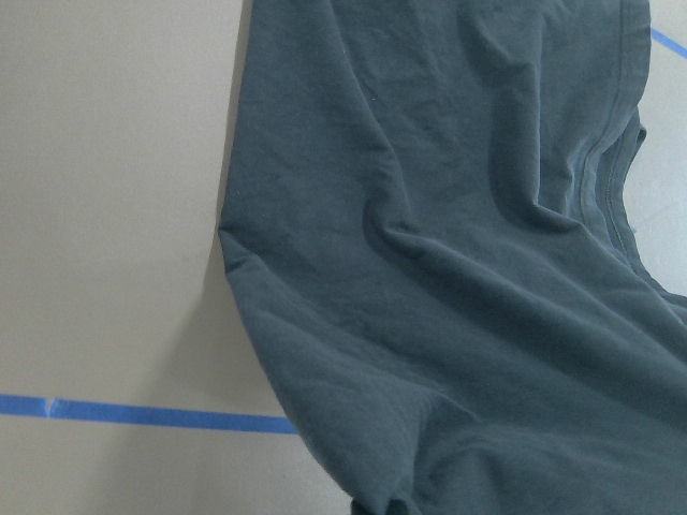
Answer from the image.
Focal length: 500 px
Q: Which has the lower depth value, the surface at column 258, row 440 or the surface at column 664, row 328?
A: the surface at column 258, row 440
Q: The surface at column 181, row 273 nearer to the lens than the surface at column 585, row 312? (Y/N)
A: Y
Q: What depth would a depth sensor at the camera report for the surface at column 364, row 358 in mm?
A: about 299 mm
Q: What distance separates the surface at column 97, row 336 from the camera in mm?
A: about 273 mm
